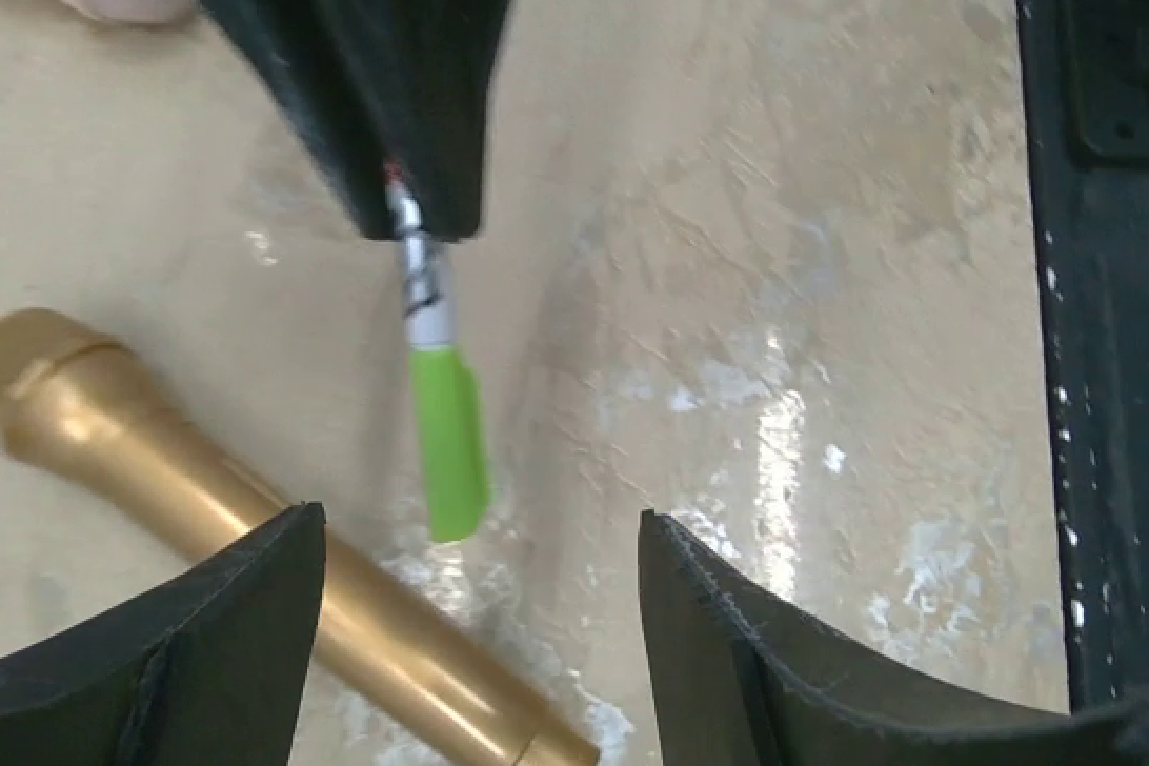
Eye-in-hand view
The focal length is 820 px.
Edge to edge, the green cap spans 1.3cm.
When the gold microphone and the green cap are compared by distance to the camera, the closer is the green cap.
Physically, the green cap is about 4.1cm in length.
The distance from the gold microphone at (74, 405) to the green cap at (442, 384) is 14.4cm.
